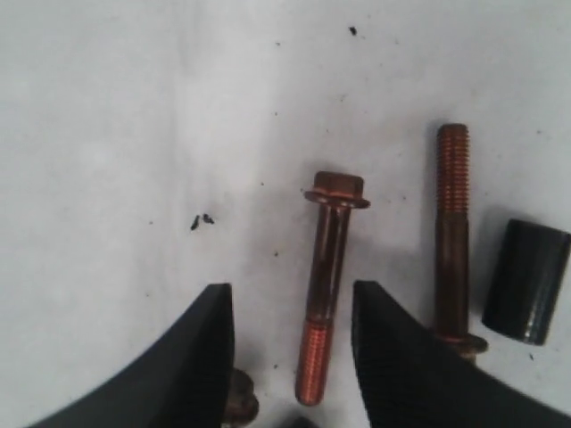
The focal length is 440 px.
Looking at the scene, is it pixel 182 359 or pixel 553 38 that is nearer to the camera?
pixel 182 359

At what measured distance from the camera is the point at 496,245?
0.145 meters

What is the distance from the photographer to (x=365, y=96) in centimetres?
14.7

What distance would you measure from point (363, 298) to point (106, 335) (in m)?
0.099

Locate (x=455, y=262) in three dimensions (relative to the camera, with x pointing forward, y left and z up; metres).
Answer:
(0.136, -0.052, -0.021)

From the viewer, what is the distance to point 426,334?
88 mm

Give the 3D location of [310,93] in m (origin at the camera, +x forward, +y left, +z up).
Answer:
(0.148, -0.008, 0.034)

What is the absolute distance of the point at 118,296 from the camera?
0.154 meters

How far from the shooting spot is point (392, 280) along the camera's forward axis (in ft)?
0.488

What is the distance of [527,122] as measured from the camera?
5.66 inches

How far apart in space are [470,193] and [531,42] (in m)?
0.052

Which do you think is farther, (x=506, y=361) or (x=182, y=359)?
(x=506, y=361)

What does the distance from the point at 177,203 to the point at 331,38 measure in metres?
0.076

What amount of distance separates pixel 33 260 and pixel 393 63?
0.461ft

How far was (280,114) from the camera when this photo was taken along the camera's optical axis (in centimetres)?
14.9

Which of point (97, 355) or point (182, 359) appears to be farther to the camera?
point (97, 355)

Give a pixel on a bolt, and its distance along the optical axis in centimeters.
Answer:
(330,259), 13.9 centimeters

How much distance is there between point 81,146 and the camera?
0.153 meters
